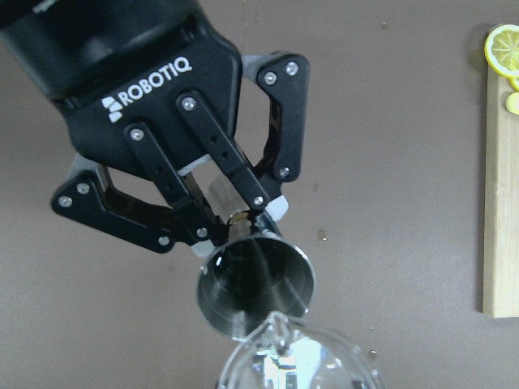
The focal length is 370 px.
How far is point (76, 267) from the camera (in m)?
0.355
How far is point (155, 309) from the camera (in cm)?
36.9
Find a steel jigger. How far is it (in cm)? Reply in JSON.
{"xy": [258, 275], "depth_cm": 16.9}
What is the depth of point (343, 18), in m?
0.397
